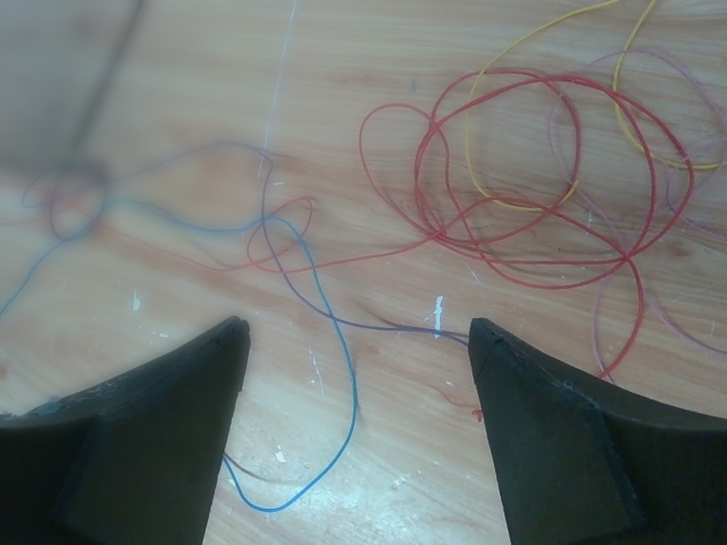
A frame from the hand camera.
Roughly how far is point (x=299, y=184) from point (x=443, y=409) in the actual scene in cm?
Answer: around 18.7 cm
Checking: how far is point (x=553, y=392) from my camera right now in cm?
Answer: around 8.9 cm
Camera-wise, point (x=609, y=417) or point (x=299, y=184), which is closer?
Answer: point (x=609, y=417)
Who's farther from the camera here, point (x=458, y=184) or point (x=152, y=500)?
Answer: point (x=458, y=184)
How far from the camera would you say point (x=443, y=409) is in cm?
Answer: around 26.7 cm
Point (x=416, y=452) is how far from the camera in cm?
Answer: around 26.9 cm
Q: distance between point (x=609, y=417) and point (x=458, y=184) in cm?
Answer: around 22.9 cm
